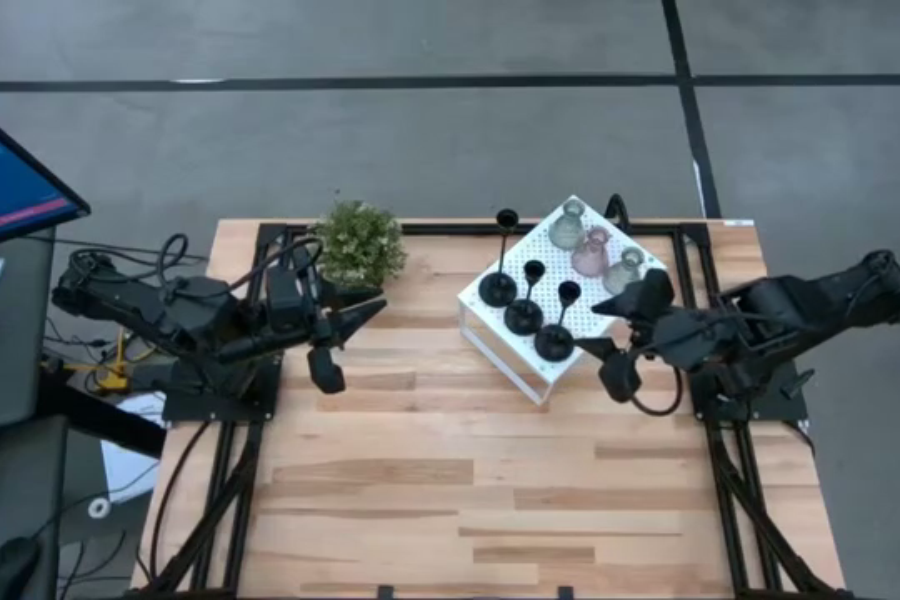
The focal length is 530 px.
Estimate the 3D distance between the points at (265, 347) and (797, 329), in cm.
58.8
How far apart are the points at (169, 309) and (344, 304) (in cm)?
19.0
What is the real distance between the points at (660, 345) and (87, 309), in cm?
79.0
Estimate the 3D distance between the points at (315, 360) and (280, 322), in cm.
5.6
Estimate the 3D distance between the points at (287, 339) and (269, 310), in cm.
6.9
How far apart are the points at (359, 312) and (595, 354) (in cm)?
32.0
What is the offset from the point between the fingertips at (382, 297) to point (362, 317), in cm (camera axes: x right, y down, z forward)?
-2.2, 2.4, -1.0
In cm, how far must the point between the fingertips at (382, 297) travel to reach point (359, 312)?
3.5
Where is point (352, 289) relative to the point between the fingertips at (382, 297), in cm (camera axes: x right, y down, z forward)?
-3.5, -1.0, -0.5
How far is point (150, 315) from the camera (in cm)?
62.4
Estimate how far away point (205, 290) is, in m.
0.54
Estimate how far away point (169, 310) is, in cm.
53.4
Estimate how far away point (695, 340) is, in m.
0.56
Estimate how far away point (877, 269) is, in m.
0.64
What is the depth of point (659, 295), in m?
0.65
